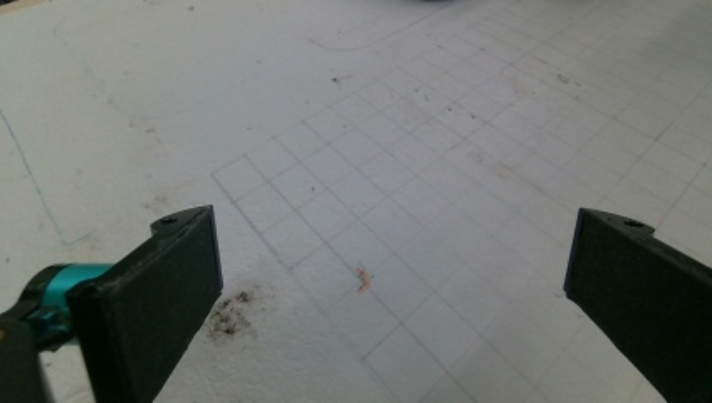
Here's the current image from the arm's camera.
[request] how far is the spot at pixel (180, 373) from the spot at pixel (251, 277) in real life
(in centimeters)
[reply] Straight line: 4.2 centimeters.
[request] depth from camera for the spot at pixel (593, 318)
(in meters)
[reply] I'd say 0.088 meters.
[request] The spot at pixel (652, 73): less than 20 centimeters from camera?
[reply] No
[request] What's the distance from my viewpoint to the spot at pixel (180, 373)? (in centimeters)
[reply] Approximately 12.8 centimeters.
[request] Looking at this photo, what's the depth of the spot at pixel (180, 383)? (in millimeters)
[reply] It's about 126 millimeters away.
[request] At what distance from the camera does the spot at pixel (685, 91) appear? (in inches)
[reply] 9.0 inches, roughly.
